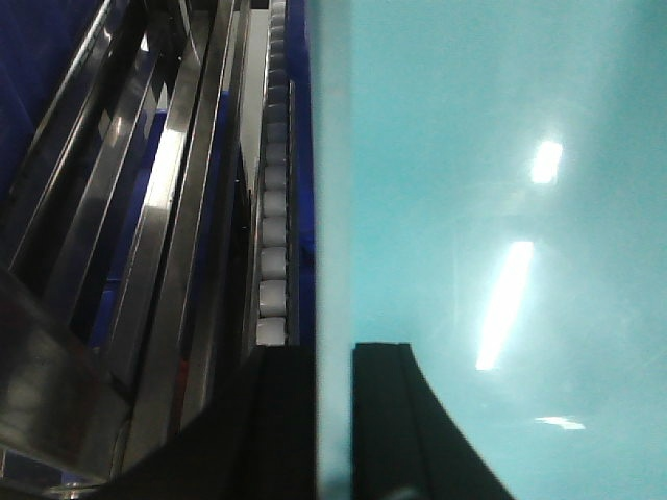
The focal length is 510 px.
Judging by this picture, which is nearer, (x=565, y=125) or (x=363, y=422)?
(x=363, y=422)

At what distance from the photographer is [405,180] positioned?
0.682ft

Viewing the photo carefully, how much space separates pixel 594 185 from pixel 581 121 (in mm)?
26

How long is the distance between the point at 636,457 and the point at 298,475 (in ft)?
0.596

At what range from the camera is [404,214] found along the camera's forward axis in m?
0.210

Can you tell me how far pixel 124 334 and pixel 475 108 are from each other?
306mm

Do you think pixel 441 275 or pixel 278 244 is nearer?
pixel 441 275

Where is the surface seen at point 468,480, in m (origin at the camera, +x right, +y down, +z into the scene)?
(0.020, 0.034, 0.070)

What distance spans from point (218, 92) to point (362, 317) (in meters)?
0.429

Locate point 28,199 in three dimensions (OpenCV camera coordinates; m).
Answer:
(-0.234, -0.023, 0.417)

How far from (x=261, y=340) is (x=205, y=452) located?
0.367 m

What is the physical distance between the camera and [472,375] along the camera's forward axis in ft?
0.670

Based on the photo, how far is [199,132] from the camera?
0.528 m

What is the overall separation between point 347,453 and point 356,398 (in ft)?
0.043

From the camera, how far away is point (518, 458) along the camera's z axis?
7.92 inches

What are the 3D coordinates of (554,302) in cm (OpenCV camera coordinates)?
(9.2, 2.9, 20.3)

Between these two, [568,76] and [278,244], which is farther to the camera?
[278,244]

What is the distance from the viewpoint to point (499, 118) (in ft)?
0.664

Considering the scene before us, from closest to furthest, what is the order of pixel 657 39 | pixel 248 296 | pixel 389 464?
pixel 389 464 → pixel 657 39 → pixel 248 296

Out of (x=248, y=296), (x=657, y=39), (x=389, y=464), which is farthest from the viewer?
(x=248, y=296)

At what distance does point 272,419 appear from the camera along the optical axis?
86mm

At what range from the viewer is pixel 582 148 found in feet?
0.662

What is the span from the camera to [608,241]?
20.1 cm
